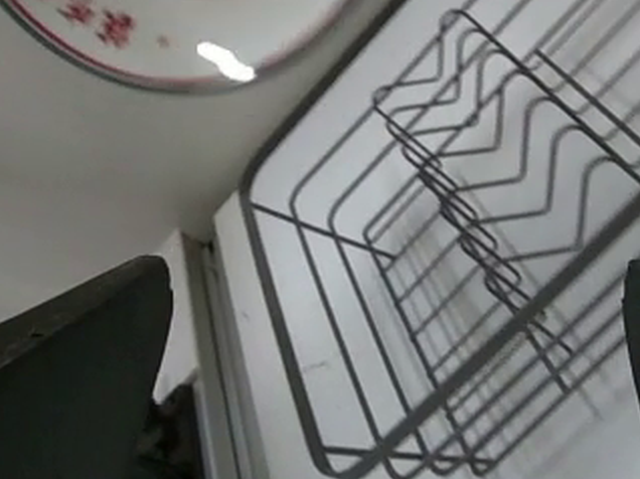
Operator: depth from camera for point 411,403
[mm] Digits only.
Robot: 473
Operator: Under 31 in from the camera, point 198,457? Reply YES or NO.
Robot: YES.
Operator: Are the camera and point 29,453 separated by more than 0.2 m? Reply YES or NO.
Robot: NO.
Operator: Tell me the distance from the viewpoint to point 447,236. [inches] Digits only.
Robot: 19.9
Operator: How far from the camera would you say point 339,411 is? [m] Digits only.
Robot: 0.520
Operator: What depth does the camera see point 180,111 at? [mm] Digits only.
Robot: 732
